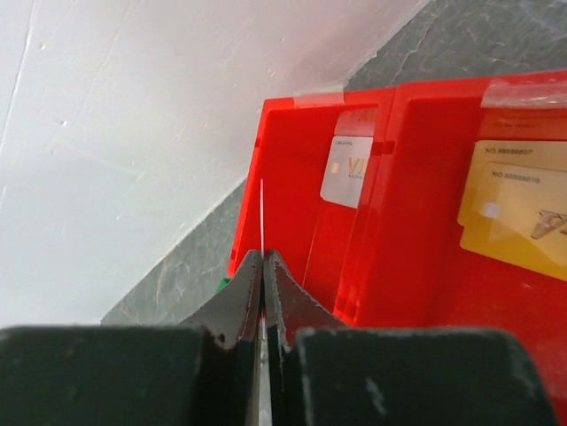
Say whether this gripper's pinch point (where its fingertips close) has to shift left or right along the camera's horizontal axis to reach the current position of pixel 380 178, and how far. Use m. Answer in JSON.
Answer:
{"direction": "right", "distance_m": 0.059}

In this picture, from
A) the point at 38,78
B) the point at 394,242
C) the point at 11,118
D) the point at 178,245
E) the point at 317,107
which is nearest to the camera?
the point at 394,242

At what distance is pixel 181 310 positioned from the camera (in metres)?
0.519

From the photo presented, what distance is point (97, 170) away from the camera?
38.3 cm

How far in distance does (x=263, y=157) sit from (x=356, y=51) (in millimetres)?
128

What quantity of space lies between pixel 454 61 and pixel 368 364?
0.958 ft

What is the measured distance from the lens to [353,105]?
0.771ft

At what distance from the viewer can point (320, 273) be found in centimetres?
33.4

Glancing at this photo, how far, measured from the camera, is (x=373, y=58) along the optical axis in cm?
33.0

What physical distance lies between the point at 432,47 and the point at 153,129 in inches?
9.68

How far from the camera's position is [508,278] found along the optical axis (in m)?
0.223

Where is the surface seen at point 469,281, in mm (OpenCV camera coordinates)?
(114, 42, 238)

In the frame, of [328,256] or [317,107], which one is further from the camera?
[328,256]

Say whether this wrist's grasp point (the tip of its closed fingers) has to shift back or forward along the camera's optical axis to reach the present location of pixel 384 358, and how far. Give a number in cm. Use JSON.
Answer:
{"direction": "back", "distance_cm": 11.7}

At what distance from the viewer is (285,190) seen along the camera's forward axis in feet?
1.040

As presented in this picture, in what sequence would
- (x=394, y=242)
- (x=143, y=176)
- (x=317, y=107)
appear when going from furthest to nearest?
(x=143, y=176)
(x=317, y=107)
(x=394, y=242)

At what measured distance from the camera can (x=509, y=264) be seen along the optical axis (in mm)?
224

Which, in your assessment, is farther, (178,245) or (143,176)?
(178,245)

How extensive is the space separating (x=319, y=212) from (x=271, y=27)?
157 millimetres

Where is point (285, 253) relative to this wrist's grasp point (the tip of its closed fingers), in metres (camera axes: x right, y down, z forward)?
(0.009, 0.017, 0.178)

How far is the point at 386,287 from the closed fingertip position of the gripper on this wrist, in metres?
0.097

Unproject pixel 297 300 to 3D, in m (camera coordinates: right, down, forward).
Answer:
(0.003, 0.021, 0.093)

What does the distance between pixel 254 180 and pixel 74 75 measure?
0.159 m

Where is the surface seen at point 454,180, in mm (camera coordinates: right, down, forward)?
(107, -20, 244)

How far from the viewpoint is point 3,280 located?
0.533 m

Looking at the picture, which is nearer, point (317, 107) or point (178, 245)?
point (317, 107)

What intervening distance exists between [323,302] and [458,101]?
0.197 m
